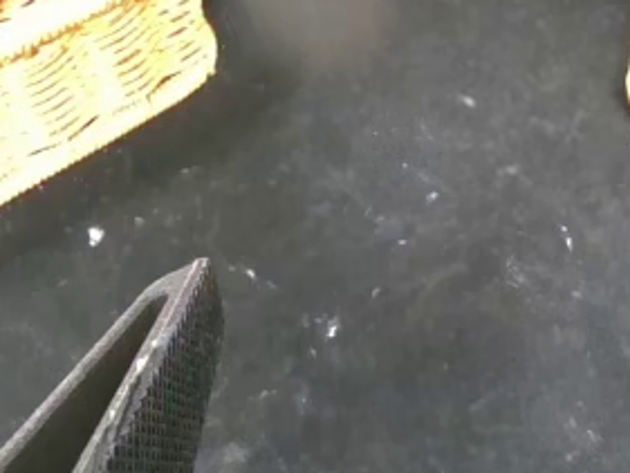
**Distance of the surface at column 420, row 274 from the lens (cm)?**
27.2 cm

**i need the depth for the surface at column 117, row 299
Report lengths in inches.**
10.5 in

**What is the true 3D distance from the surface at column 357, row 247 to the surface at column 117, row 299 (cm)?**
8.7 cm

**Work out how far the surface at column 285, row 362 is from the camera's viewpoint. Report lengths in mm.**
256 mm

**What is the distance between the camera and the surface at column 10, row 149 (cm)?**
26.7 cm

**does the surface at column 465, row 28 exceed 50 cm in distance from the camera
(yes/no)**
no

